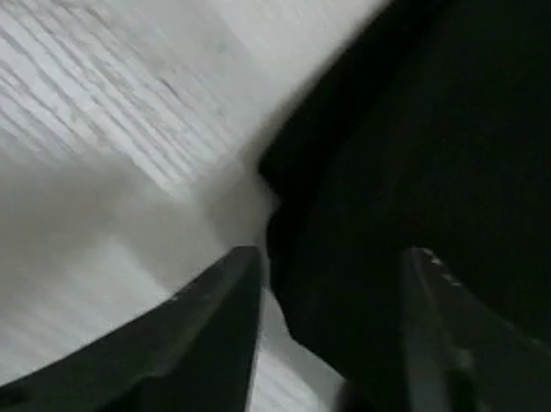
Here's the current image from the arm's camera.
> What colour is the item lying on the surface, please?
The item is black or very dark.
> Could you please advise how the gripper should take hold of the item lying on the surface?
Gently pinch it near an edge.
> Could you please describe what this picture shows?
A dark, fabric-like item lies on a pale, streaked surface, with the dark fingers of a gripper visible at the bottom of the view.
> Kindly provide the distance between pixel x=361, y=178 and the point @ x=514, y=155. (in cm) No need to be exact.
That's roughly 8 centimeters.
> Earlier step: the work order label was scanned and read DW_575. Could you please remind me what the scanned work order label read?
The work order label read DW_575.
